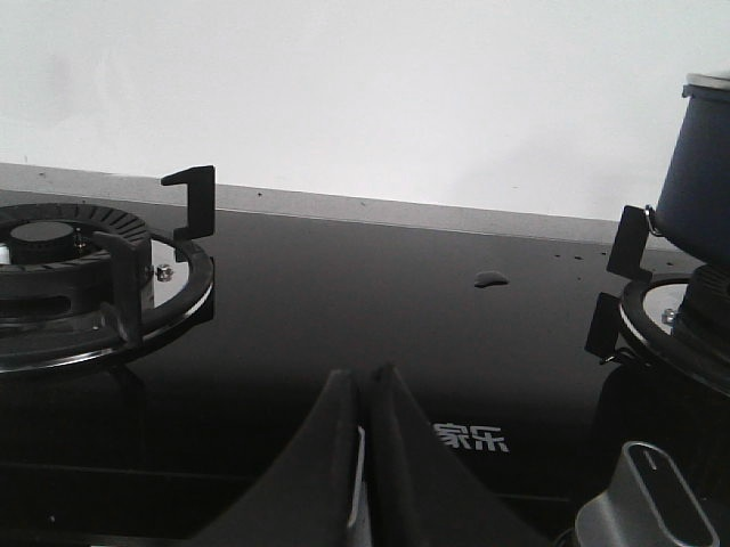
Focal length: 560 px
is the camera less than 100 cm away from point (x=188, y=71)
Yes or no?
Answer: yes
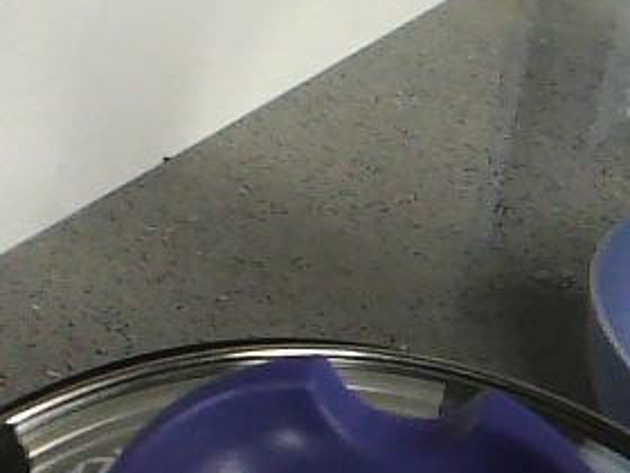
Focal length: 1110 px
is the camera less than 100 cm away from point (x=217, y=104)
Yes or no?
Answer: yes
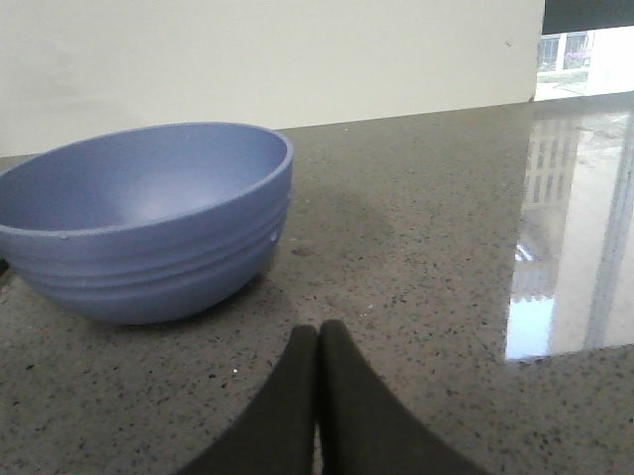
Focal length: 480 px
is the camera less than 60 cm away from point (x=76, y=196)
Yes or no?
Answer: yes
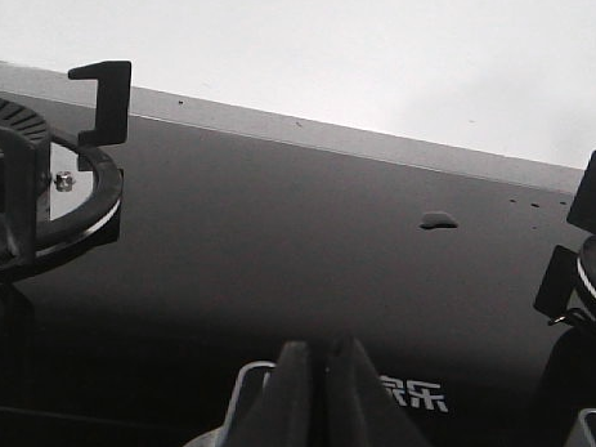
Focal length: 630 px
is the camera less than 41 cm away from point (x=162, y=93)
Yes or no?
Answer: no
